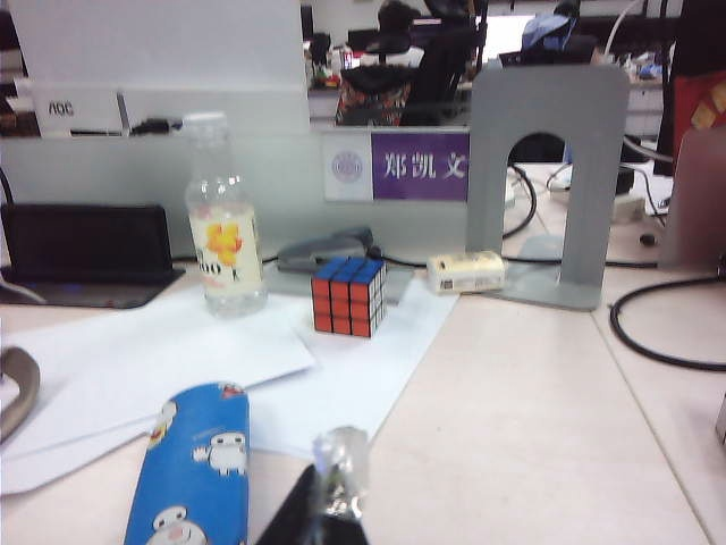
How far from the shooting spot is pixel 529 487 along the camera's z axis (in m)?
0.317

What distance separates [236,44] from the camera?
726mm

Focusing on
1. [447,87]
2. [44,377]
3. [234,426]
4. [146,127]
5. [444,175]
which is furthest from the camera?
[447,87]

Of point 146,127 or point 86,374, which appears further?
point 146,127

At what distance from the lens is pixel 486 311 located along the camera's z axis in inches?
20.85

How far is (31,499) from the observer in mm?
322

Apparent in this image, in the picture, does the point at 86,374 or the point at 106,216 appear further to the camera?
the point at 106,216

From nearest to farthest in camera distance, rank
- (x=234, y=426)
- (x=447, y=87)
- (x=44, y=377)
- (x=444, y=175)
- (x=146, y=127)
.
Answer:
1. (x=234, y=426)
2. (x=44, y=377)
3. (x=444, y=175)
4. (x=146, y=127)
5. (x=447, y=87)

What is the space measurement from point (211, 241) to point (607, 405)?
1.233 feet

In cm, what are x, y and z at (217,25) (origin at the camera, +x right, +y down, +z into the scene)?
(-21.3, -34.3, 72.6)

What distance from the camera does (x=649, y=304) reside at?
1.744 ft

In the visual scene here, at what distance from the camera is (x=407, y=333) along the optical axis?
49.5cm

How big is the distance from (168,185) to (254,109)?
17.5 centimetres

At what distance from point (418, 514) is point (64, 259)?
23.03 inches

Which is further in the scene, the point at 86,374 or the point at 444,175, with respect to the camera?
the point at 444,175

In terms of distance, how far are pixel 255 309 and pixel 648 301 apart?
40.9cm

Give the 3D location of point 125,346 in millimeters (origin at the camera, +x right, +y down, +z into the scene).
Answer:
(-231, 72, 490)

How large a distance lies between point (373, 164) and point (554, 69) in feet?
0.700

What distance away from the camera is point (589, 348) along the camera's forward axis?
0.459 meters

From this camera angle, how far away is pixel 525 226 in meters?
0.764

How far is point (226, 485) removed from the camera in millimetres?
283

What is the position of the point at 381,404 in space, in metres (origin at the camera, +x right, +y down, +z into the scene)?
(0.009, 0.103, 0.396)

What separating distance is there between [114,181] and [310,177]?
0.867 feet
